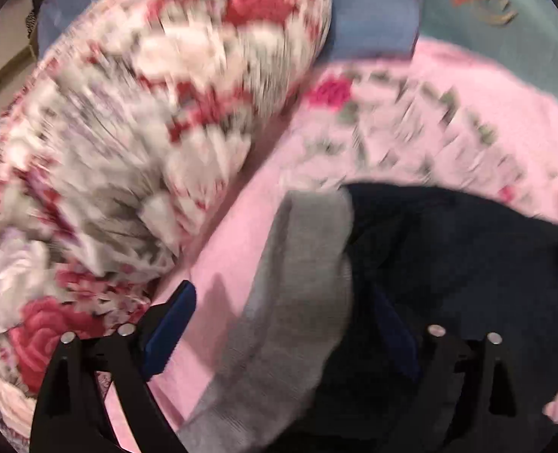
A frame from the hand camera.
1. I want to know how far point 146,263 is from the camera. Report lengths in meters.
0.110
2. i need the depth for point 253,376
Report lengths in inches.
3.8
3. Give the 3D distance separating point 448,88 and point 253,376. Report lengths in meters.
0.317
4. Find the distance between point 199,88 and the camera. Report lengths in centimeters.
11.6
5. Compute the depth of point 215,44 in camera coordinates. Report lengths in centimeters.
11.6
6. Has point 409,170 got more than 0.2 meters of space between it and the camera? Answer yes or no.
No.
